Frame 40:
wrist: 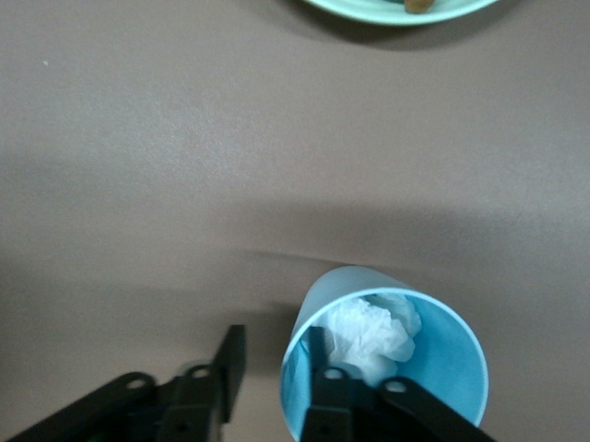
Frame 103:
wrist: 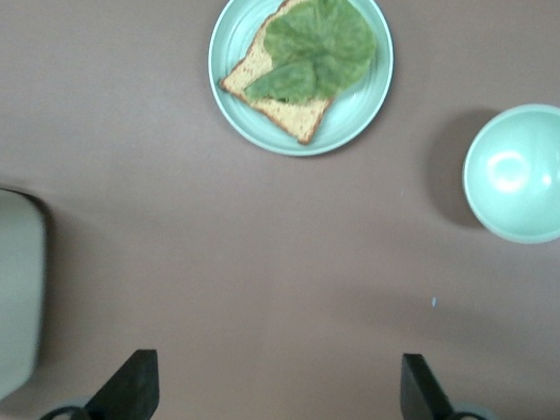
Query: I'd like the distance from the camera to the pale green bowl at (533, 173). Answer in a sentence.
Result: The pale green bowl at (533, 173) sits 43.2 centimeters from the camera.
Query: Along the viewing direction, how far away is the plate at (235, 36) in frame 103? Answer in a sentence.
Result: The estimated depth of the plate at (235, 36) in frame 103 from the camera is 46.5 centimeters.
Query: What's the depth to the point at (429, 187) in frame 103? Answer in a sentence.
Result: The camera sees the point at (429, 187) in frame 103 at a depth of 46.1 centimeters.
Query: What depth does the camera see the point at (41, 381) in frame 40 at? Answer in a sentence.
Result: The point at (41, 381) in frame 40 appears at a camera distance of 21.6 centimeters.
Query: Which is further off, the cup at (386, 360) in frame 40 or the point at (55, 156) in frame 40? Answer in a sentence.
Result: Comparing how far the cup at (386, 360) in frame 40 and the point at (55, 156) in frame 40 are from the camera, the farther is the point at (55, 156) in frame 40.
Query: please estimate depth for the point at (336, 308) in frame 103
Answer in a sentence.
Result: The z-distance from the camera to the point at (336, 308) in frame 103 is 48.5 centimeters.
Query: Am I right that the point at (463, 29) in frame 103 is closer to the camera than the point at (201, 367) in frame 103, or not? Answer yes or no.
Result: yes
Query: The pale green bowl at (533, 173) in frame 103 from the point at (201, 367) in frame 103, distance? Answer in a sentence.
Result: The direct distance between the pale green bowl at (533, 173) in frame 103 and the point at (201, 367) in frame 103 works out to 44.8 centimeters.
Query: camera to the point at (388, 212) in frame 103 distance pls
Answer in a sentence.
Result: Relative to the camera, the point at (388, 212) in frame 103 sits at a depth of 46.9 centimeters.
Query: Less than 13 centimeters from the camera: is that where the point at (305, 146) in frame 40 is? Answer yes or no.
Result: no
